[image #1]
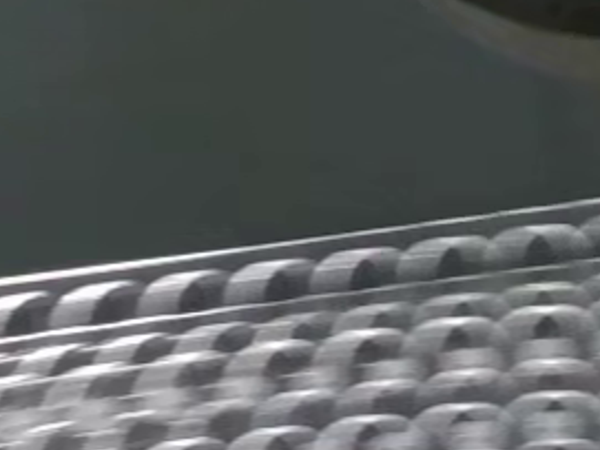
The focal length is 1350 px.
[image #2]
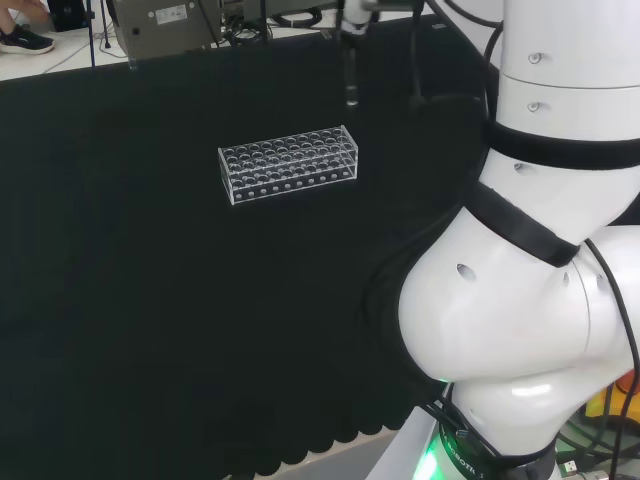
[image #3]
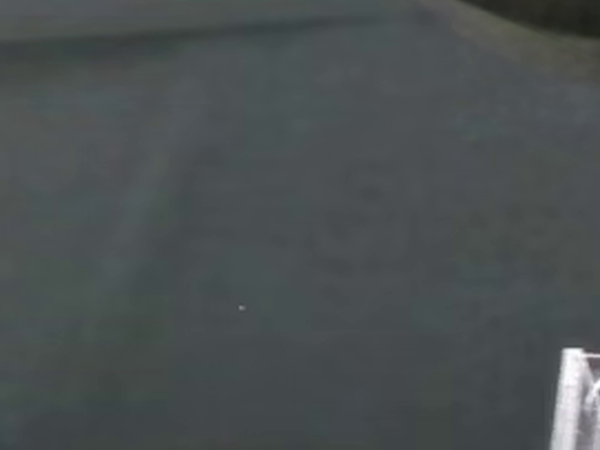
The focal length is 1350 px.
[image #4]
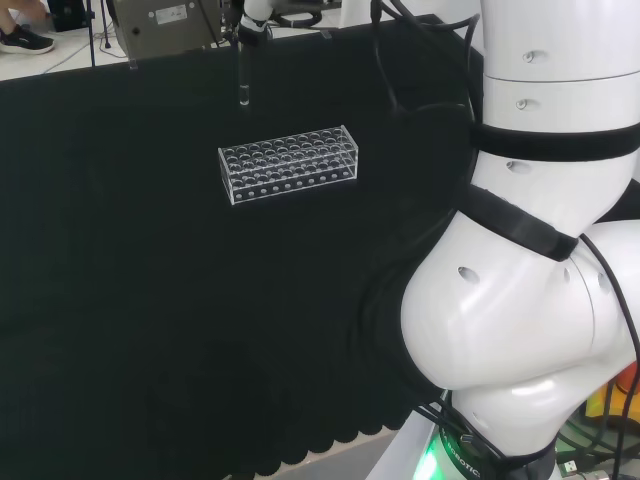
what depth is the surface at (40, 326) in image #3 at 538 millimetres
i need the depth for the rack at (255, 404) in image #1 436 millimetres
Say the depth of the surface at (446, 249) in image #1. 448 millimetres
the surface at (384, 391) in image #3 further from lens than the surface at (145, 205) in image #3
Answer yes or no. no
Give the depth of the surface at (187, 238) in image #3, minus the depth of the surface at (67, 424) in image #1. 93 millimetres
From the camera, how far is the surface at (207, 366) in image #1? 445 millimetres
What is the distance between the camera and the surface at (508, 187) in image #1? 458 millimetres
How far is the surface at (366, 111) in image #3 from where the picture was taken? 541 millimetres
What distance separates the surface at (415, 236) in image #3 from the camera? 501 millimetres
